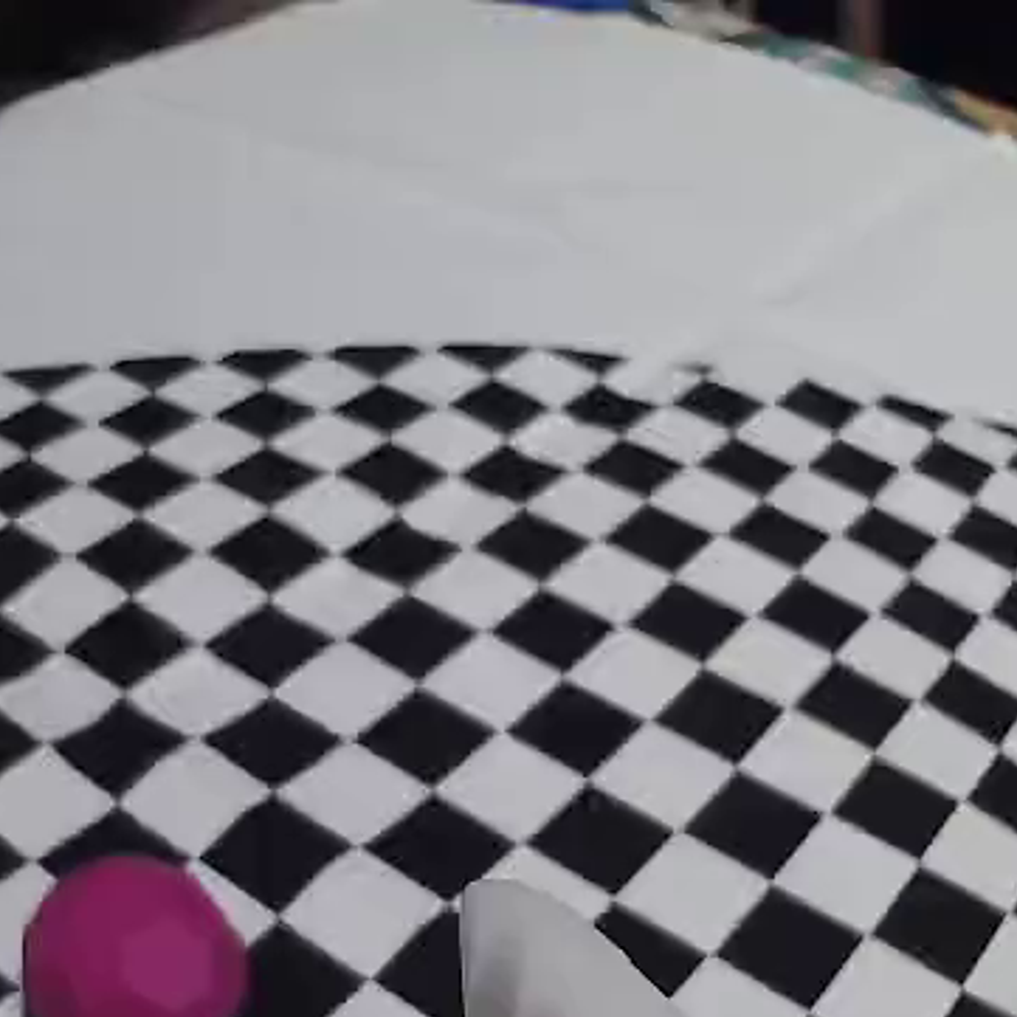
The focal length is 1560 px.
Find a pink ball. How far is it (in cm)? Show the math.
Pixel: (130, 956)
Edge pixels: (23, 967), (246, 967)
Apparent span = 246 - 23 = 223 px
Physical span ~ 3.3 cm
Depth = focal length * physical span / apparent span = 1560 * 3.3 / 223 = 23.1 cm
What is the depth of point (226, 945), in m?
0.22
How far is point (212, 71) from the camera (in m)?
0.58
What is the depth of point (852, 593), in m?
0.32
